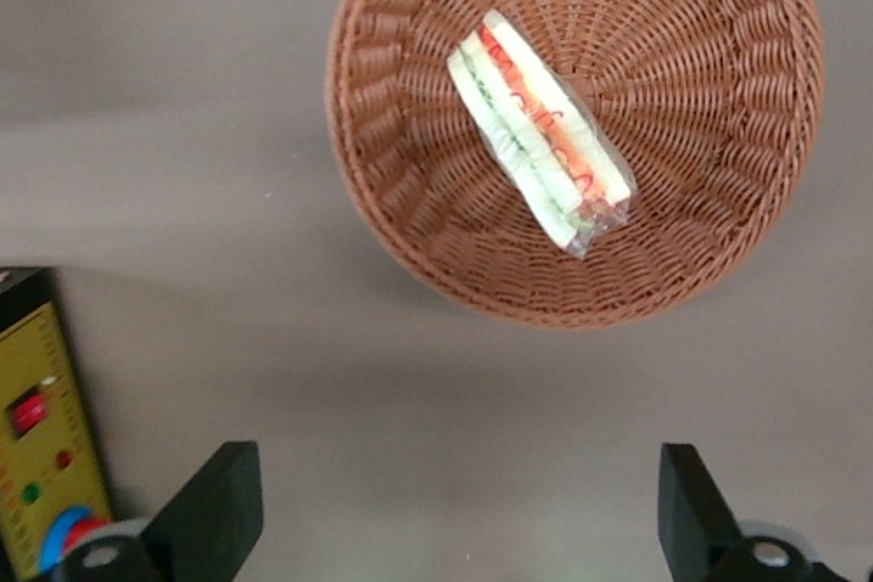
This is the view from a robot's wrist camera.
### Work out whether, in its camera frame, the gripper shifts up or down to point straight at the basket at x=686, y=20.
up

### To line the hand up with the sandwich, how far left or right, and how far up or down?
2.7 centimeters to the right and 7.4 centimeters up

### Does the basket sit on the left-hand side of the gripper in this picture? Answer yes or no.
no

### What's the distance from my viewpoint to the sandwich?
36.8 centimeters

### What's the remaining forward stroke to the basket?
28.6 centimeters

